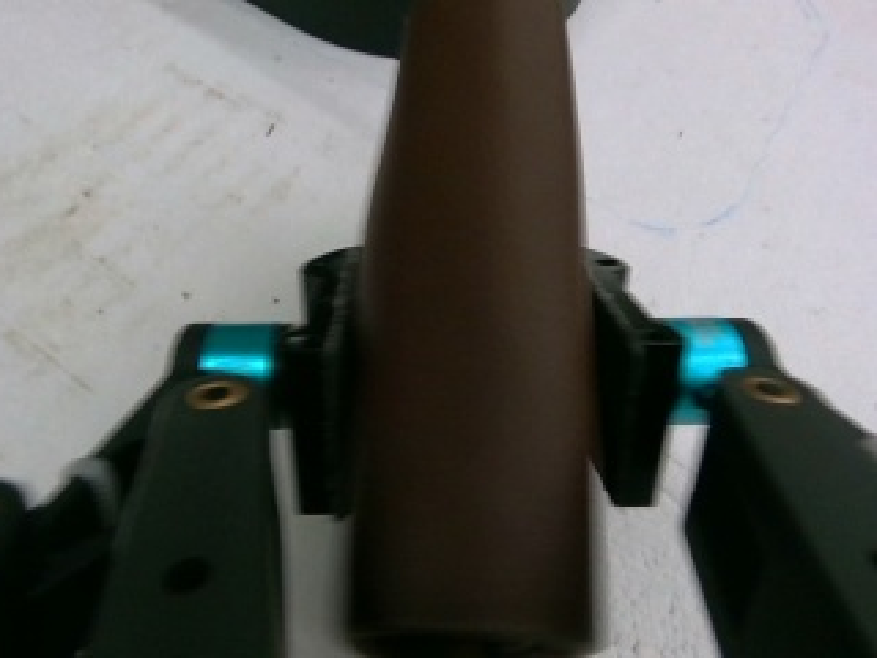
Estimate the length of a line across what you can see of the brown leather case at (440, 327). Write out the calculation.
Real size: about 3.4 cm
Edges: (356, 326), (589, 330)
Size in the image = sqrt((589 - 356)^2 + (330 - 326)^2) = 233 px
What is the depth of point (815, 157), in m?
0.208
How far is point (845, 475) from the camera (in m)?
0.061
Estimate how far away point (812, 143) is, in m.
0.212
